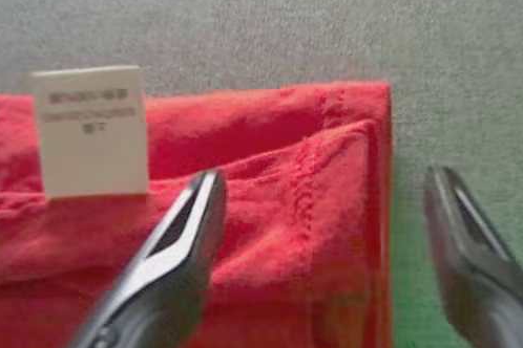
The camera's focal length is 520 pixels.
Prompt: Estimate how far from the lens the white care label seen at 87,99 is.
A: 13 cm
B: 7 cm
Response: A

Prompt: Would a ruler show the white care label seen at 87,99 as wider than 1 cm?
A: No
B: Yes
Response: B

